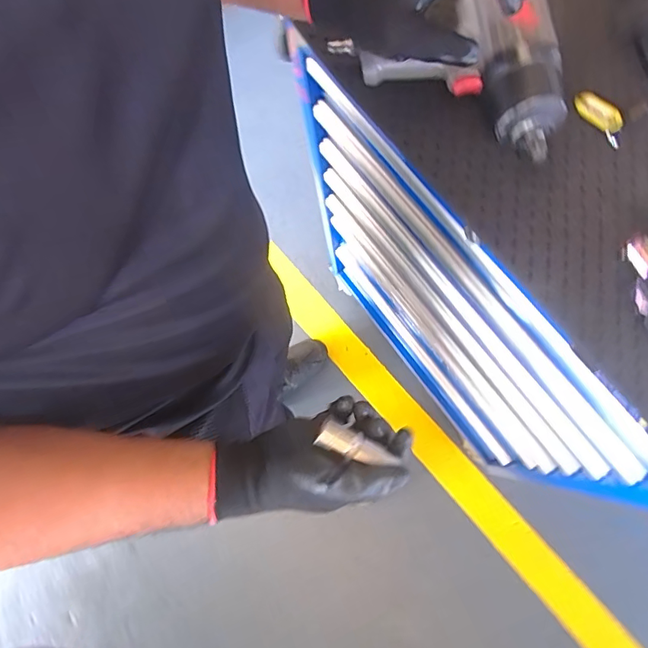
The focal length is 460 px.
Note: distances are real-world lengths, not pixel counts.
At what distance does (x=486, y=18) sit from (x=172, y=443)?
46.9 cm

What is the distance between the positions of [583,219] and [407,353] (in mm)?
739

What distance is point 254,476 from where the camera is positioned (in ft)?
1.237

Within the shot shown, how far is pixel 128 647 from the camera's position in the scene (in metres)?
1.211

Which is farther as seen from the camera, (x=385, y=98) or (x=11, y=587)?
(x=11, y=587)

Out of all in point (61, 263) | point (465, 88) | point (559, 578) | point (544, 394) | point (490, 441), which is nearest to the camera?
point (61, 263)

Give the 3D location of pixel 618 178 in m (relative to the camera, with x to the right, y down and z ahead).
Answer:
(0.287, -0.142, 0.416)

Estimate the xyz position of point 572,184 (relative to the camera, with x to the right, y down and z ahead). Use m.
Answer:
(0.242, -0.135, 0.419)

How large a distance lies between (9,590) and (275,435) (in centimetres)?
133.6

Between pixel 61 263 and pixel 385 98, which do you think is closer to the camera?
pixel 61 263

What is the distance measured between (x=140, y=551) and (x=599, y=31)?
146.9 cm

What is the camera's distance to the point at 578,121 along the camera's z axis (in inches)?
17.16

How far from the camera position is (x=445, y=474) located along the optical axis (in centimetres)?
126.3

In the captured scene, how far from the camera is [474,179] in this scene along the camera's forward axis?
42.8cm

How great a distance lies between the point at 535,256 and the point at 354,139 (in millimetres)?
308

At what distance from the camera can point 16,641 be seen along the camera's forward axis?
4.133 feet

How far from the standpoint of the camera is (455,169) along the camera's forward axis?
43.5 cm

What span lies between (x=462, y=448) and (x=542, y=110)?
105.9 centimetres

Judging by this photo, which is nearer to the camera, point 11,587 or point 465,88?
point 465,88

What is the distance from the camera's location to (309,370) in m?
1.376

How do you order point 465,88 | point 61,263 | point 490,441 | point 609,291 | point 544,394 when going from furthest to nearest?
point 490,441 → point 544,394 → point 465,88 → point 609,291 → point 61,263

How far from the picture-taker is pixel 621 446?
47.2 centimetres

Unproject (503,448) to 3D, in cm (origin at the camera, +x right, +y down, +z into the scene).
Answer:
(36.8, 25.3, 89.5)
